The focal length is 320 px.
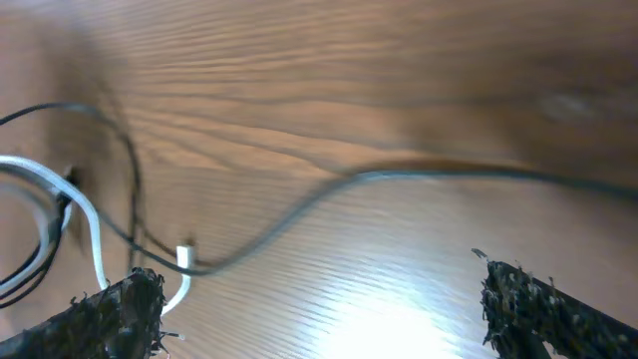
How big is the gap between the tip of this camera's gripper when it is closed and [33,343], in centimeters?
6.3

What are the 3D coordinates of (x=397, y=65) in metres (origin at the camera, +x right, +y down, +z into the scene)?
(0.048, -0.067, 0.192)

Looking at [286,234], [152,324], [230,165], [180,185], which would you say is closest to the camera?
[152,324]

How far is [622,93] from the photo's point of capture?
0.142 m

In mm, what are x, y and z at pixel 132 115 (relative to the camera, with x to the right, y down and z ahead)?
(-182, -62, 317)

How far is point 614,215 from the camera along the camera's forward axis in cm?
14.1

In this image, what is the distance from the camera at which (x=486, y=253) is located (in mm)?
164

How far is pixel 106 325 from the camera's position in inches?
2.88

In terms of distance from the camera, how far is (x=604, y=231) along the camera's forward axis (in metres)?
0.143

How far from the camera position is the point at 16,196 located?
430 mm

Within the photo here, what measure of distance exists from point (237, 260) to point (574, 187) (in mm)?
210

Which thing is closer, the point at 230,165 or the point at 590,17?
the point at 590,17

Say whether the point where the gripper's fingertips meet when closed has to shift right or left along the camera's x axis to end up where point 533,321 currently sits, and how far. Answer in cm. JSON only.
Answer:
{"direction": "right", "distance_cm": 4.8}

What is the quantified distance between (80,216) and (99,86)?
145 mm

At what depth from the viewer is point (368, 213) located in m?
0.196

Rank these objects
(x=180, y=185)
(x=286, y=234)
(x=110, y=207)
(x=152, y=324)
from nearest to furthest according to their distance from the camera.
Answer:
(x=152, y=324) < (x=286, y=234) < (x=180, y=185) < (x=110, y=207)

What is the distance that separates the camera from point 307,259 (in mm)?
214

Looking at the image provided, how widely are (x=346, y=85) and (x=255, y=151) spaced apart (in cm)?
8.2

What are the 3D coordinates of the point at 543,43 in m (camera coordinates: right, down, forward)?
(0.112, -0.066, 0.157)

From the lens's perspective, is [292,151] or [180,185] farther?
[180,185]

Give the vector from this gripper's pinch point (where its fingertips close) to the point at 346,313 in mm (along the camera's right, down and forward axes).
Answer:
(19, 49, 104)

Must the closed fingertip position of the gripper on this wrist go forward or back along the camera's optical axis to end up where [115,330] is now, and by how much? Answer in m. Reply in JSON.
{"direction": "back", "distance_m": 0.019}

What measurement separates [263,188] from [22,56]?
1.511 feet

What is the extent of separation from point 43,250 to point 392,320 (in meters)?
0.409

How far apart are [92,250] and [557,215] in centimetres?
40.3

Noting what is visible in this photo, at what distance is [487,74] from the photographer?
0.168 meters

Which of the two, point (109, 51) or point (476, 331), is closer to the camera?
point (476, 331)
